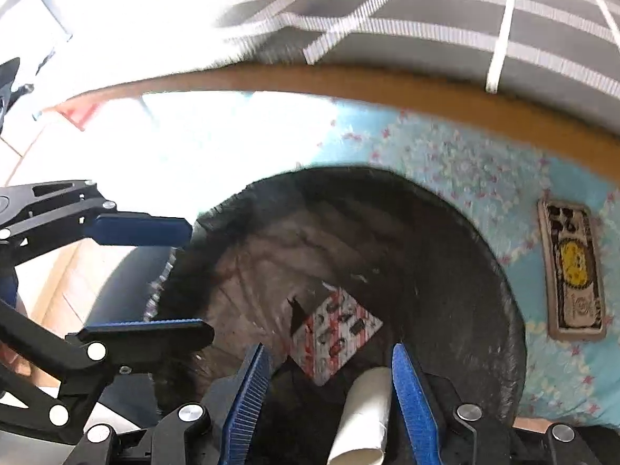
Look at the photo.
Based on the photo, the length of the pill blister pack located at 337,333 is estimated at 4in.
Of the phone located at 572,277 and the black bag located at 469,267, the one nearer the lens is the black bag.
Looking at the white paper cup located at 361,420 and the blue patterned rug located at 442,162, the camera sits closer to the white paper cup.
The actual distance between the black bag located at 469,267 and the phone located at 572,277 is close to 8in.
